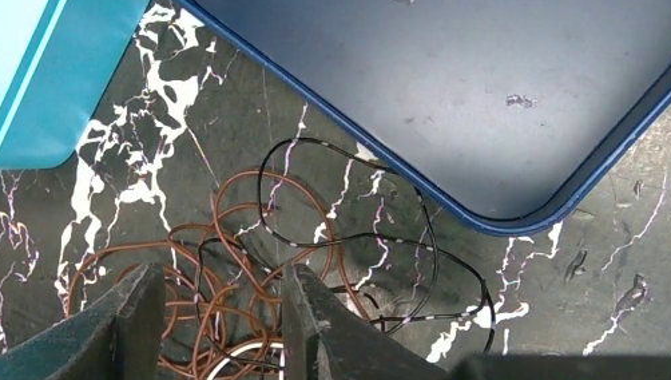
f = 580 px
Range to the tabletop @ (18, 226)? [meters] 0.285 m
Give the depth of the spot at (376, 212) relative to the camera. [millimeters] 244 mm
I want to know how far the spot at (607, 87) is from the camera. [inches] 8.7 in
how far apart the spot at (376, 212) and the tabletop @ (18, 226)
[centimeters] 18.8 cm
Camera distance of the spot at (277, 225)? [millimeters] 254 mm
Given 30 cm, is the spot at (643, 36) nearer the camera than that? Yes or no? Yes
